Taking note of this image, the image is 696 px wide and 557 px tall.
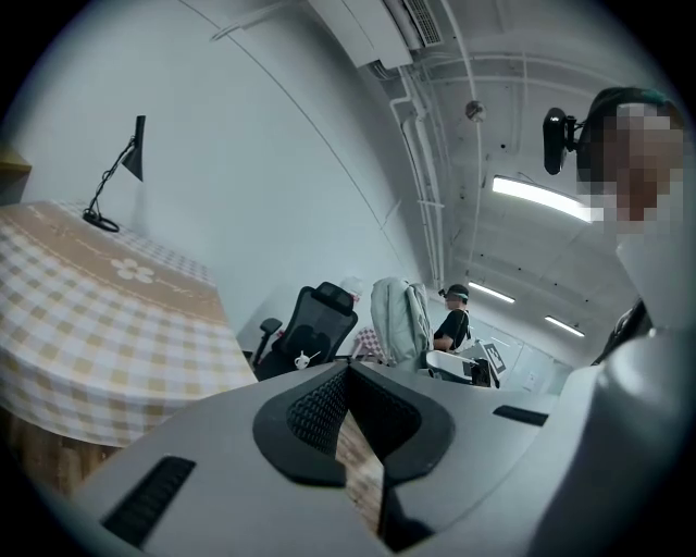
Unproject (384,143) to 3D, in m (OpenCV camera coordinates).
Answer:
(0.338, -1.206, 1.229)

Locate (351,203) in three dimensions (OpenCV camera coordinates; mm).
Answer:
(38, -583, 1259)

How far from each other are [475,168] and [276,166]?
2079mm

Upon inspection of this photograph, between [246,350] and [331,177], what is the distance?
1.436m

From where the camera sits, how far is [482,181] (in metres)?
1.479

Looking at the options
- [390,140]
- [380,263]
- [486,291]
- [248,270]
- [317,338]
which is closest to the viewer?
[248,270]

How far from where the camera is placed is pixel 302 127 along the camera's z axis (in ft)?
2.549

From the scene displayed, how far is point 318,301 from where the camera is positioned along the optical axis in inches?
43.42

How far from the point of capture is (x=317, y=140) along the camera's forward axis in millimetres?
865

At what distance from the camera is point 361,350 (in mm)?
2609

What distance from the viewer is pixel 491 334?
8.473ft

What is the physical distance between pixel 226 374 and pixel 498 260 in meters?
3.481

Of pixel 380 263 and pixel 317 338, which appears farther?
pixel 380 263

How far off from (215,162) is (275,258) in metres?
0.651

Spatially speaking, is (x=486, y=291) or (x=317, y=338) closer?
(x=317, y=338)

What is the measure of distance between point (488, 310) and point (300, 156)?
399.9cm

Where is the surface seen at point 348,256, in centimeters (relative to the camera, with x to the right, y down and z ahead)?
(1.3, -18.0, 146.5)

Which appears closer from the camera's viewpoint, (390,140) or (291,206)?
(291,206)

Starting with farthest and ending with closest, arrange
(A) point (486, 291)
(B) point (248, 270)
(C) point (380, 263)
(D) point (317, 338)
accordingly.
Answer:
(A) point (486, 291) > (C) point (380, 263) > (D) point (317, 338) > (B) point (248, 270)

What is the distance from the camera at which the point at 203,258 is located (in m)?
0.732

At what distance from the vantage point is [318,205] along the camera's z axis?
1.066m

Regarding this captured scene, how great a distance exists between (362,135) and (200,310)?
1.507m

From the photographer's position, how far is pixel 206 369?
0.278m
